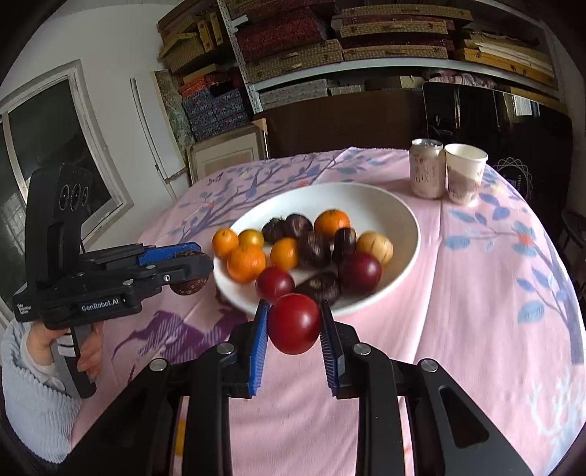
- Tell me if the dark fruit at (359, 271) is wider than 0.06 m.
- No.
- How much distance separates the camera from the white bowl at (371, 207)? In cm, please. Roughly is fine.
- Somewhere near 31 cm.
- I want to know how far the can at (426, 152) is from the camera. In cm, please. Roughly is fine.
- It's roughly 28 cm from the lens.
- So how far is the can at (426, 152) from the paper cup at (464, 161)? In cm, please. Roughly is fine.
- It's about 6 cm.
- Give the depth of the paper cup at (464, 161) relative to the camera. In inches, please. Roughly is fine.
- Its depth is about 9 in.
